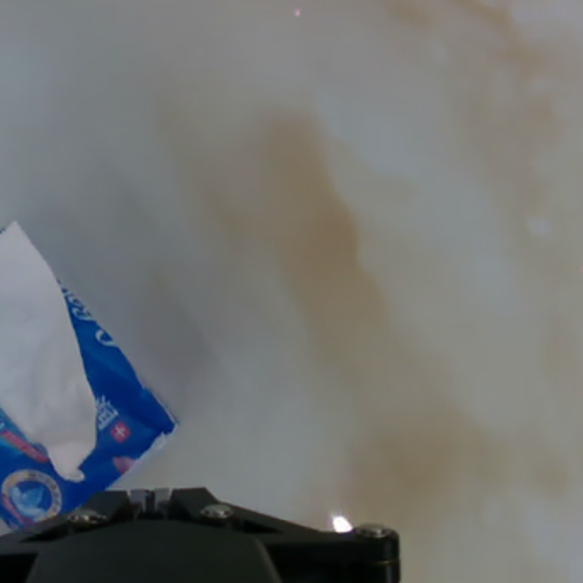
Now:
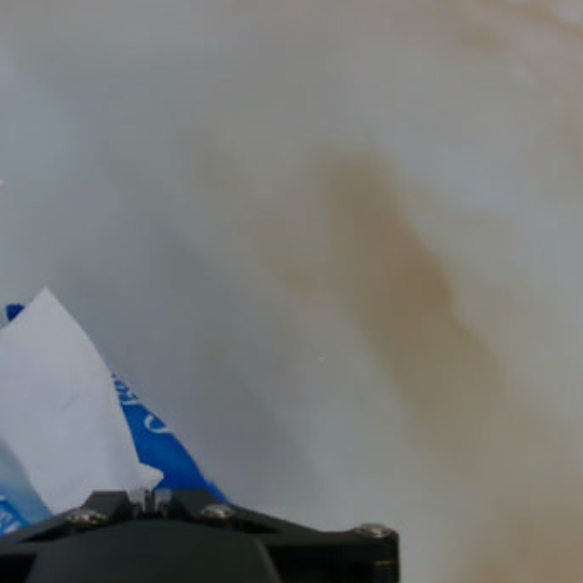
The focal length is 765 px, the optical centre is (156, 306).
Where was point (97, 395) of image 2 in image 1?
[58, 313]
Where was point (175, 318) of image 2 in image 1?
[130, 246]
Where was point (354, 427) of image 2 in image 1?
[271, 347]
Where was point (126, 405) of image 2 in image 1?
[81, 320]
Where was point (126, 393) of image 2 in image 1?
[82, 310]
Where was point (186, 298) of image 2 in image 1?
[140, 229]
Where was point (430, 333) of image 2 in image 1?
[341, 275]
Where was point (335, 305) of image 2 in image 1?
[265, 245]
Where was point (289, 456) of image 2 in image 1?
[216, 367]
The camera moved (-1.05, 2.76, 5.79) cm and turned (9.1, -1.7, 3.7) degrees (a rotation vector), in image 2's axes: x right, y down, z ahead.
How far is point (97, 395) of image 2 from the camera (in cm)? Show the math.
In image 1: (58, 313)
Lens distortion: small
Without the rotation = (58, 313) rotated by (-9.1, 1.7, -3.7) degrees = (84, 441)
Parallax in y = 441 − 395 = 46 px
Pixels from centre = 441 − 306 = 135 px
Depth = (focal length × move down − pixels from centre × move ahead) ÷ parallax = (765 × 2.76 − 135 × 5.79) ÷ 46 = (2111.4 − 781.65) ÷ 46 = 1329.75 ÷ 46 = 28.9 cm
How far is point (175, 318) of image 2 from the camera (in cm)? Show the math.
In image 1: (130, 246)
Lens distortion: small
Without the rotation = (130, 246) rotated by (-9.1, 1.7, -3.7) degrees = (153, 369)
Parallax in y = 369 − 318 = 51 px
Pixels from centre = 369 − 306 = 63 px
Depth = (focal length × move down − pixels from centre × move ahead) ÷ parallax = (765 × 2.76 − 63 × 5.79) ÷ 51 = (2111.4 − 364.77) ÷ 51 = 1746.63 ÷ 51 = 34.2 cm
